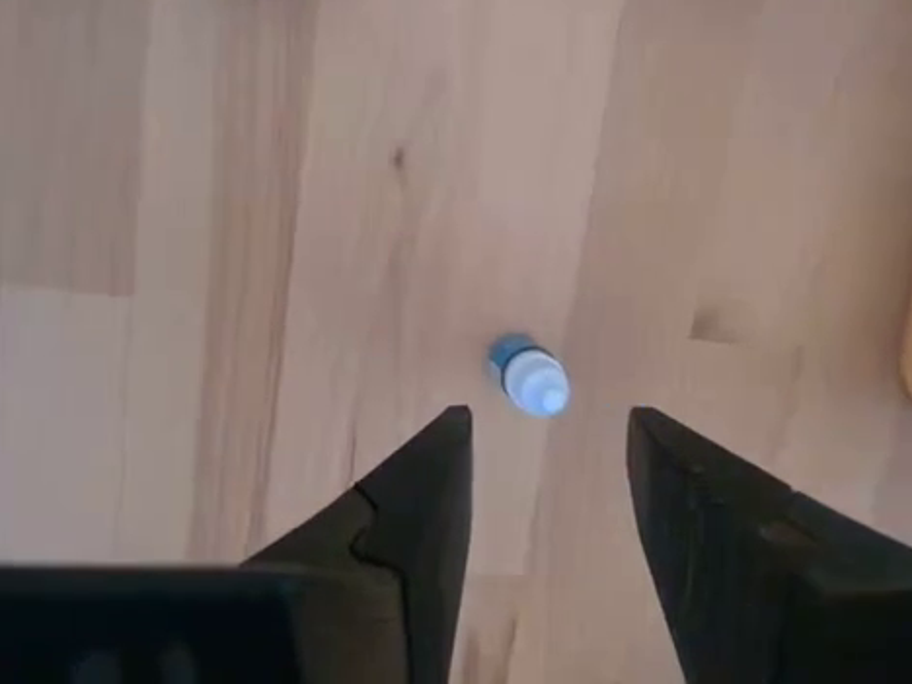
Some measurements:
Q: Hey, how wide's the small blue-capped bottle at x=531, y=375? I need it in millimetres.
A: 17 mm
Q: distance camera the small blue-capped bottle at x=531, y=375
I need it in millimetres.
A: 183 mm
